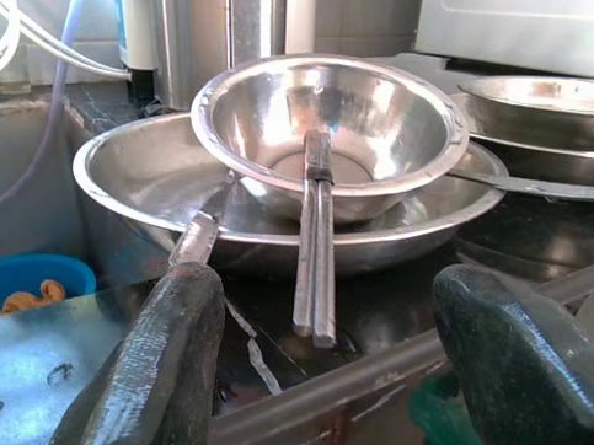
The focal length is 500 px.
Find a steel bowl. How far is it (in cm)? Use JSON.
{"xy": [396, 128], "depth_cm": 24.5}
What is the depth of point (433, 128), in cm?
23.0
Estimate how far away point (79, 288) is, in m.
0.52
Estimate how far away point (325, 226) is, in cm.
15.6
